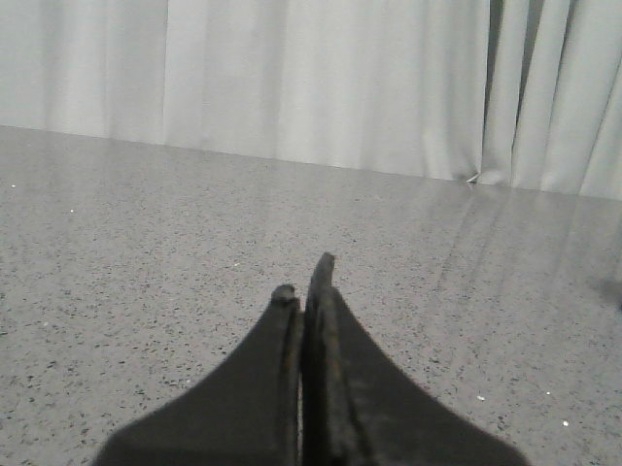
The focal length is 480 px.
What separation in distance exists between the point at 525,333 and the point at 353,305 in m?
0.124

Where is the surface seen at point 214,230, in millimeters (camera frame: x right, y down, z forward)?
(-94, 18, 457)

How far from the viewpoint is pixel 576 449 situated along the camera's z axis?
0.239m

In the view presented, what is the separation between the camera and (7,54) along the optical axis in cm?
73.1

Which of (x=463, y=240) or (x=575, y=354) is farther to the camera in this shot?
(x=463, y=240)

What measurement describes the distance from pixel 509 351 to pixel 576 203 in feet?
1.761

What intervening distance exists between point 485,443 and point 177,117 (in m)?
0.765

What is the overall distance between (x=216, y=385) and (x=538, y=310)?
1.212 feet

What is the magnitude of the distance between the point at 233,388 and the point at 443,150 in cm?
76.7

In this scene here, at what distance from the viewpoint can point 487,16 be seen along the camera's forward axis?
2.327 feet

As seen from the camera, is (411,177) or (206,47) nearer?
(206,47)

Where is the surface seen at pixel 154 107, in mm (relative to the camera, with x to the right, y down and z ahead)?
(-250, -165, 759)

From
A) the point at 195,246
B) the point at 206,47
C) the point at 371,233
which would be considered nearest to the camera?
the point at 195,246

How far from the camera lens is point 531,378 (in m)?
0.291

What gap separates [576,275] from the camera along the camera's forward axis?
463 millimetres

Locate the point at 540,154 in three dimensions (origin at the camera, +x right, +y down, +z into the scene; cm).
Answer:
(38.1, -9.4, 79.9)

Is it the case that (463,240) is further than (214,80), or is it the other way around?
(214,80)

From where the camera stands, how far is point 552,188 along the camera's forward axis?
2.685 ft

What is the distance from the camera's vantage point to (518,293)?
405 millimetres

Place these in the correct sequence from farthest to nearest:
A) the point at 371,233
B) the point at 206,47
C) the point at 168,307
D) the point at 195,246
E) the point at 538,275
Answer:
the point at 206,47 → the point at 371,233 → the point at 538,275 → the point at 195,246 → the point at 168,307

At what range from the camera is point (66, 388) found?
0.235 m

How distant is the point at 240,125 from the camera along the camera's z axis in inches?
30.35

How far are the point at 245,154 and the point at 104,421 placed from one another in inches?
23.66
